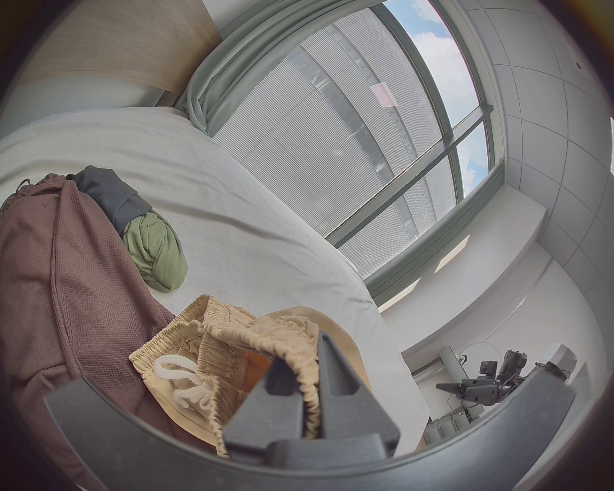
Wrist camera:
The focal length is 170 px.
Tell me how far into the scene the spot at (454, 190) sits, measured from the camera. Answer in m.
1.53 metres
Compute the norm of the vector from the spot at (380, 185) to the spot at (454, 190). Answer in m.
1.12 metres
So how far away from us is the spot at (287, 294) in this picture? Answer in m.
0.45 metres
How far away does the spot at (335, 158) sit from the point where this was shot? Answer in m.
1.18 metres
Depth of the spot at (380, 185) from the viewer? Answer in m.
1.41 metres
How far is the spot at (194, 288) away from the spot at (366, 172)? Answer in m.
1.45 metres
